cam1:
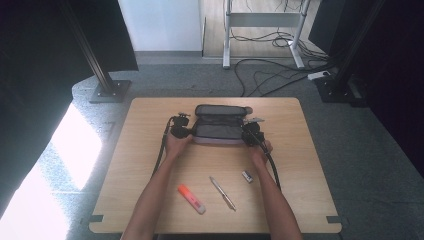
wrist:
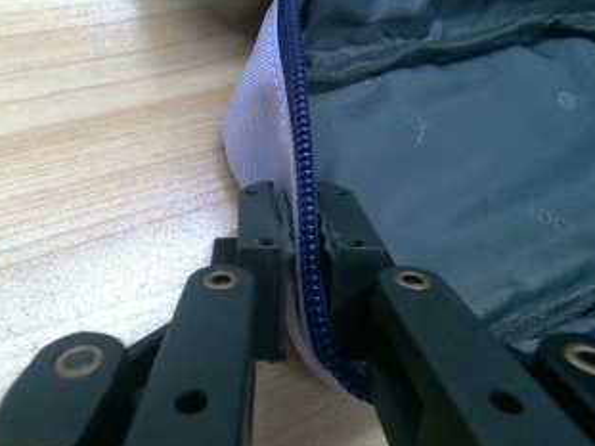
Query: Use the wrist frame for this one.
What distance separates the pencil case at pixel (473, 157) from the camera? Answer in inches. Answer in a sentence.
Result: Measured from the camera, the pencil case at pixel (473, 157) is 5.2 inches away.
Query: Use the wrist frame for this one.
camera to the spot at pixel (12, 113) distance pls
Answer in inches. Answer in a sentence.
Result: The spot at pixel (12, 113) has a depth from the camera of 4.2 inches.
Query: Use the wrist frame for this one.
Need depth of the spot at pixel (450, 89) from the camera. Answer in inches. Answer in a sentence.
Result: The depth at the spot at pixel (450, 89) is 5.6 inches.
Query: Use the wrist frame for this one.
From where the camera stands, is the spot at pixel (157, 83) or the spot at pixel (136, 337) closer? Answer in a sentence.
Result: Comparing how far the spot at pixel (157, 83) and the spot at pixel (136, 337) are from the camera, the nearer is the spot at pixel (136, 337).
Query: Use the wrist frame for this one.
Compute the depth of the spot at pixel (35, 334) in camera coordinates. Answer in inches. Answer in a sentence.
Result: The depth at the spot at pixel (35, 334) is 3.6 inches.
